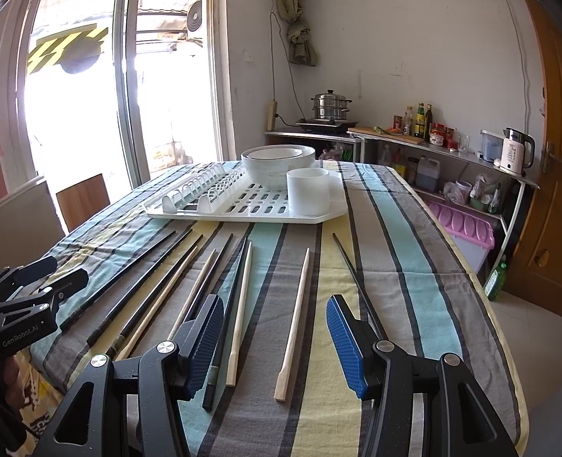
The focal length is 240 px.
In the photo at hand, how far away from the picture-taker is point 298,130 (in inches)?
64.00

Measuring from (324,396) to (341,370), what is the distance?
27 mm

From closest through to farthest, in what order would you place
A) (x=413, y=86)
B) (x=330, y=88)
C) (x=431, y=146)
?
(x=431, y=146)
(x=413, y=86)
(x=330, y=88)

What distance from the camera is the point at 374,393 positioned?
61 millimetres

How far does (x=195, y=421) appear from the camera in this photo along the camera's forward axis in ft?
0.391

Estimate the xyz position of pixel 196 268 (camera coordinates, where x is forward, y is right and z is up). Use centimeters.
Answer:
(27.8, -10.3, -4.9)

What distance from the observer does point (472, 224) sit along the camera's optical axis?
111.6cm

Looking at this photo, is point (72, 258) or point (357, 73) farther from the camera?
point (357, 73)

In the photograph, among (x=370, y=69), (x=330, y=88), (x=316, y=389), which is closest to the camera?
(x=316, y=389)

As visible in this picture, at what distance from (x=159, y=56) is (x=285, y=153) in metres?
3.255

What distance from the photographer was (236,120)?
147.8 centimetres

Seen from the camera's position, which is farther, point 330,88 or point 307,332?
point 330,88

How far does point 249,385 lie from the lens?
0.151 meters

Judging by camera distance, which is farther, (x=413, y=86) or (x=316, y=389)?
(x=413, y=86)

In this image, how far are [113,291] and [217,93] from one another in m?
1.533

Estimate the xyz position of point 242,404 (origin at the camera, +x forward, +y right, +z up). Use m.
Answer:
(0.136, -0.027, -0.126)

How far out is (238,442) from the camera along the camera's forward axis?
4.27 inches

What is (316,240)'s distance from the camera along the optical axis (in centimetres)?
33.0

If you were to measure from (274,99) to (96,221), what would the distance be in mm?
1581

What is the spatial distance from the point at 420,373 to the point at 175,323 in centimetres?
21.0

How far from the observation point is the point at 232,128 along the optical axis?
1.490 m

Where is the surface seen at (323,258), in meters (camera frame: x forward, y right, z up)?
(0.293, 0.053, -0.037)

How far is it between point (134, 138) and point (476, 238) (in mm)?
1976
